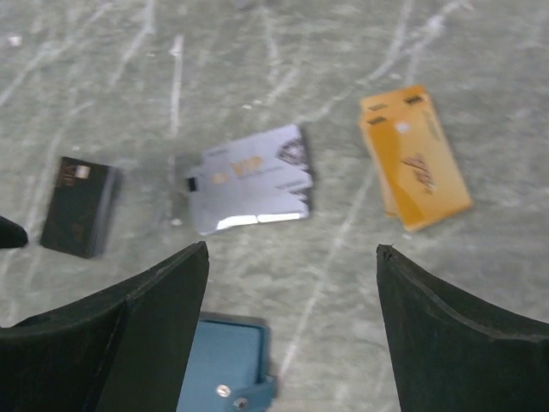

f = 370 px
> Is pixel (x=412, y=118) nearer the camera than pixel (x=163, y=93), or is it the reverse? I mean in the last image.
pixel (x=412, y=118)
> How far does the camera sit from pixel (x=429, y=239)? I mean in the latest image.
29.5 cm
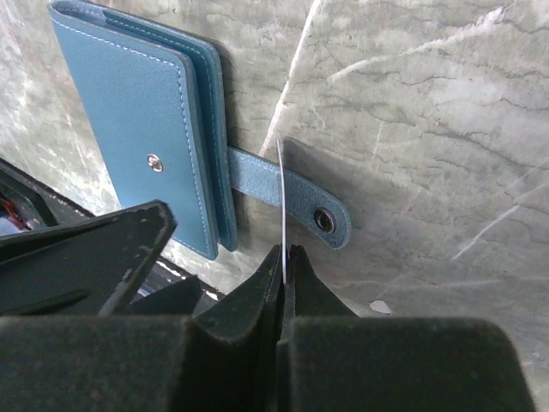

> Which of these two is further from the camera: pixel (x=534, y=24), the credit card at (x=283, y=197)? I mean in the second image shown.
the credit card at (x=283, y=197)
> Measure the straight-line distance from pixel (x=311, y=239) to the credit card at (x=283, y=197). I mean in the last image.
2.5 cm
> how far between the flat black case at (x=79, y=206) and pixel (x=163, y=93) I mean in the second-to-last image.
12.9 cm
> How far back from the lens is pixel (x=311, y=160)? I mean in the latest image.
13.2 cm
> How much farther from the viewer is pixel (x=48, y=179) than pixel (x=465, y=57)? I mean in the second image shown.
24.2 cm
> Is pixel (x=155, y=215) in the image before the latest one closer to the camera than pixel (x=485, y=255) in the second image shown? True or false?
false
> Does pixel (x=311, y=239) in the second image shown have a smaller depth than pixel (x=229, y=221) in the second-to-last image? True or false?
true
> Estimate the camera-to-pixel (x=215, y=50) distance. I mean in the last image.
12.4 cm
